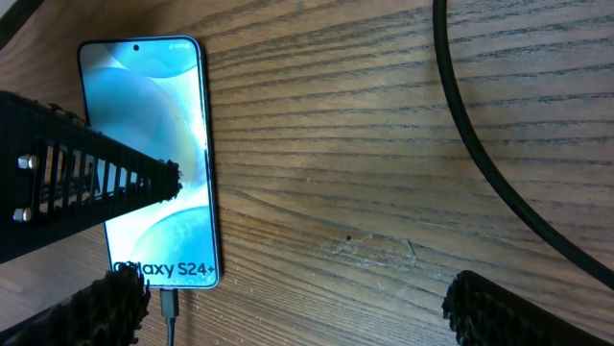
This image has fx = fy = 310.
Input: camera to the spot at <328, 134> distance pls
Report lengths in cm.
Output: approximately 16.0 centimeters
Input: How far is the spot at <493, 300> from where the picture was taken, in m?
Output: approximately 0.077 meters
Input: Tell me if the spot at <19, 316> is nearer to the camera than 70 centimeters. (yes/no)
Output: yes
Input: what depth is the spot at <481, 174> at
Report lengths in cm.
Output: approximately 13.5 centimeters
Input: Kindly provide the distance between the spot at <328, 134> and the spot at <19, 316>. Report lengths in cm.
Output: approximately 44.9 centimeters
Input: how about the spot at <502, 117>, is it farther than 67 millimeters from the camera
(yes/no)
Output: yes
